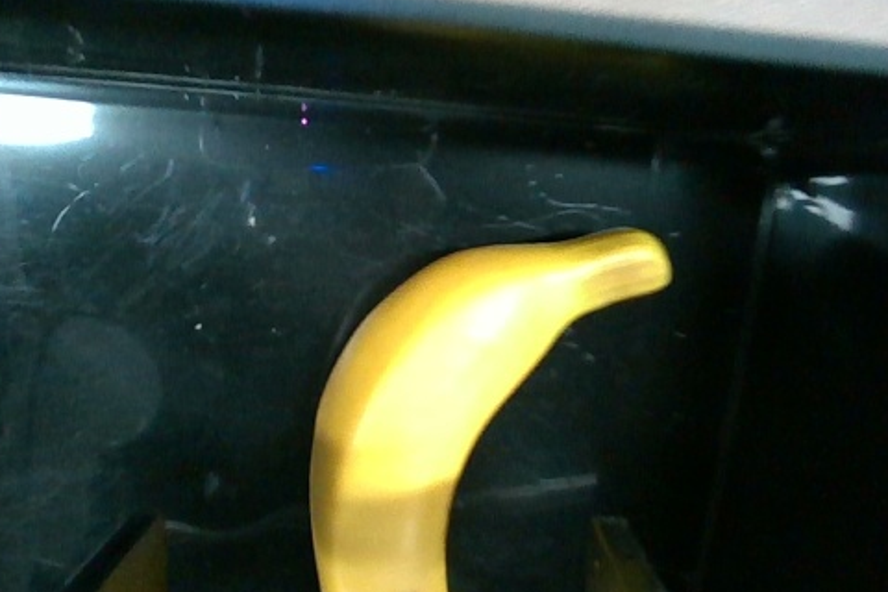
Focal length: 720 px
Taken left-right from the claw, the banana at (417, 465) is located 0.9 cm right.
In the wrist view, the vertical jog that puts the tool tip in line with the banana at (417, 465) is 2.2 cm up.
